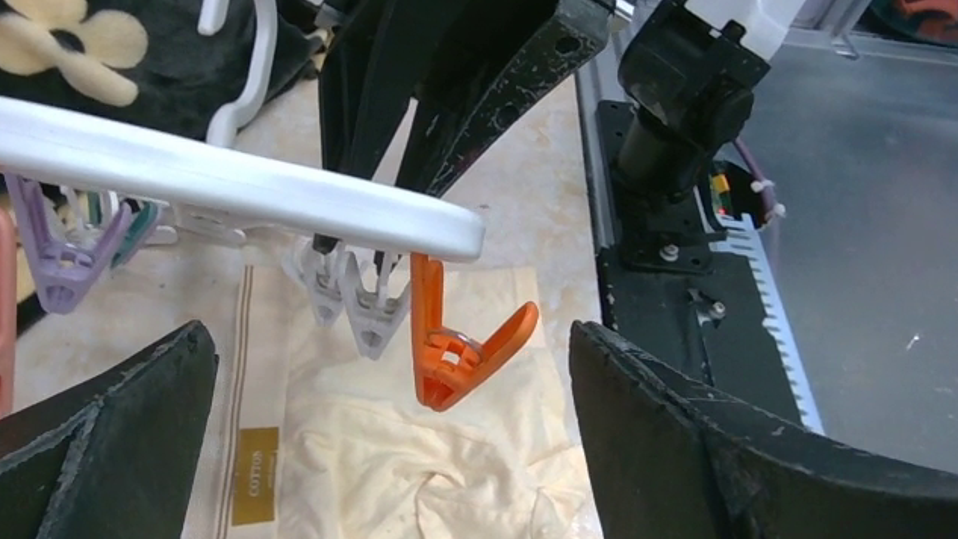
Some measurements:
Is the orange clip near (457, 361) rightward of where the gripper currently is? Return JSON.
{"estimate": true}
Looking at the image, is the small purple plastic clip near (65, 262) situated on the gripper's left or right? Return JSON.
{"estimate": "left"}
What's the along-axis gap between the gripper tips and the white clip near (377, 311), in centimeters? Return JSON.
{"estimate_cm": 6.5}
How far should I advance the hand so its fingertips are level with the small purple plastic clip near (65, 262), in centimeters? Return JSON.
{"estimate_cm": 6.0}
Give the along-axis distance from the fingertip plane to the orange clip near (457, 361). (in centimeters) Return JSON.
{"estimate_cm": 1.5}
